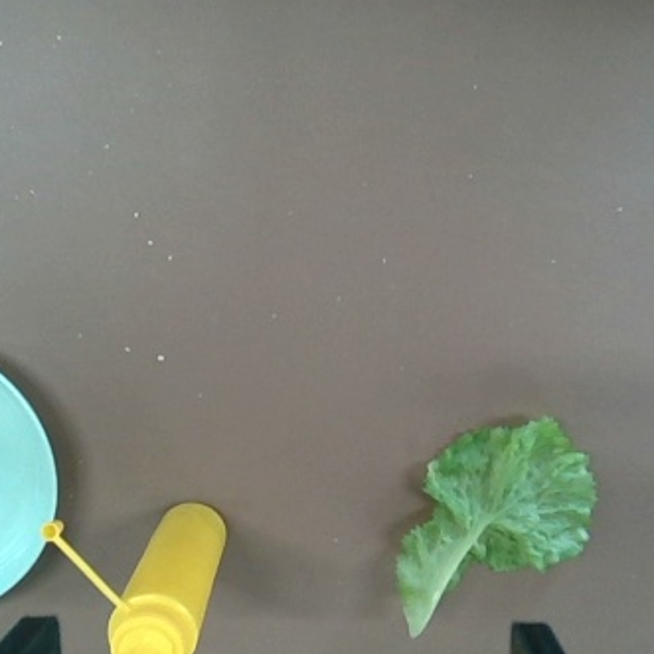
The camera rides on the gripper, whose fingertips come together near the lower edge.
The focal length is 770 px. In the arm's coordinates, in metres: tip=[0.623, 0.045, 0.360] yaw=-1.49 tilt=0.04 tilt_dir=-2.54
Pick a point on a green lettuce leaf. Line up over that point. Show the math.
Green lettuce leaf: pixel (500, 506)
Spot straight below the gripper: (310, 369)
Gap right in the image ≈ 0.128 m
Gap up in the image ≈ -0.094 m
Image right, in the arm's axes = (cos(yaw), sin(yaw)) = (cos(-1.49), sin(-1.49)) = (0.081, -0.997)
Image up, in the arm's axes = (-sin(yaw), cos(yaw)) = (0.997, 0.081)
Move = gap right × image right + gap up × image up = 0.128 × (0.081, -0.997) + (-0.094) × (0.997, 0.081) = (-0.083, -0.135) m
New position = tip + move = (0.623, 0.045) + (-0.083, -0.135) = (0.540, -0.090) m
Distance to move = √((-0.083)² + (-0.135)²) = 0.158 m
Lined up before the move (within 0.02 m)? 0.158 ≥ 0.02, so no
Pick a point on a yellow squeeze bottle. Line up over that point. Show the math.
Yellow squeeze bottle: pixel (166, 591)
Spot straight below the gripper: (310, 369)
Gap right in the image ≈ -0.077 m
Gap up in the image ≈ -0.099 m
Image right, in the arm's axes = (cos(yaw), sin(yaw)) = (cos(-1.49), sin(-1.49)) = (0.081, -0.997)
Image up, in the arm's axes = (-sin(yaw), cos(yaw)) = (0.997, 0.081)
Move = gap right × image right + gap up × image up = -0.077 × (0.081, -0.997) + (-0.099) × (0.997, 0.081) = (-0.105, 0.069) m
New position = tip + move = (0.623, 0.045) + (-0.105, 0.069) = (0.518, 0.114) m
Distance to move = √((-0.105)² + 0.069²) = 0.126 m
Lined up before the move (within 0.02 m)? 0.126 ≥ 0.02, so no
